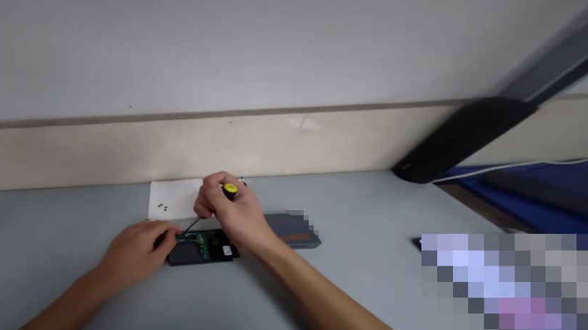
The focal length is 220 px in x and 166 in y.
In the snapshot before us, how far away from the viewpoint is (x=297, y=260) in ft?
0.864

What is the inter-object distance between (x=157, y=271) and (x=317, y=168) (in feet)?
1.364

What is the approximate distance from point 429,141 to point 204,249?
492 mm

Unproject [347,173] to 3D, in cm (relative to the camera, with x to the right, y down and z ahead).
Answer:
(10.5, 2.9, 60.5)

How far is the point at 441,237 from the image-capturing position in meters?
0.438

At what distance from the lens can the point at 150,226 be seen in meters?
0.264

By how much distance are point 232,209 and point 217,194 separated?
28 mm

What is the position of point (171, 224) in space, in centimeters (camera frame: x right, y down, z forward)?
(-16.7, 11.5, 29.1)

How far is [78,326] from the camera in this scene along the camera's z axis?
15.6 cm

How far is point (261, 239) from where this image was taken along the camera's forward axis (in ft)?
0.834

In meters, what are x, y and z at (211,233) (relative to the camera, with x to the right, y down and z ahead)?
(-0.119, 0.144, 0.338)

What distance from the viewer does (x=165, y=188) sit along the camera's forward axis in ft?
1.292

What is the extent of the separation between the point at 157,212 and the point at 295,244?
0.232m

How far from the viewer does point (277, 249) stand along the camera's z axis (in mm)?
258

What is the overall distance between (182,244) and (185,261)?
1.27 inches

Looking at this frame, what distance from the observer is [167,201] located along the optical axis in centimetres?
36.7

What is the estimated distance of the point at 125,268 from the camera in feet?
0.685
